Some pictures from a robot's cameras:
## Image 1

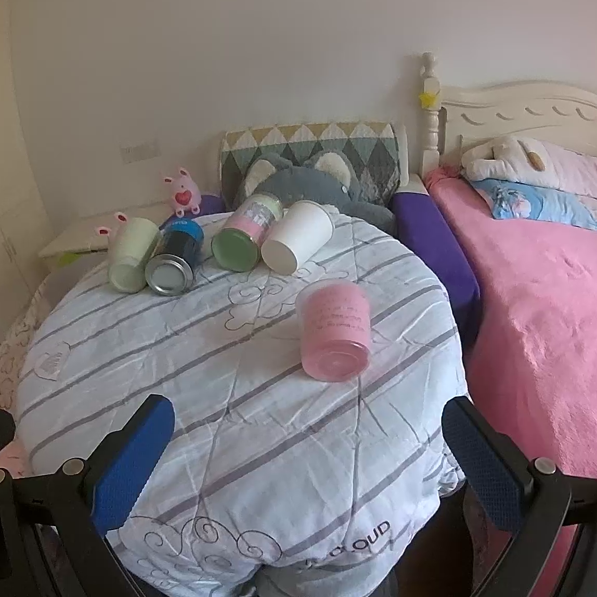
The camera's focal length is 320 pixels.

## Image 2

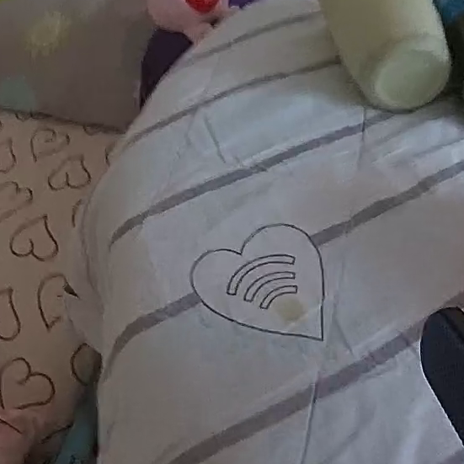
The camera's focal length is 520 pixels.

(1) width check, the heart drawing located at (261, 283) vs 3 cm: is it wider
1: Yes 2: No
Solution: 1
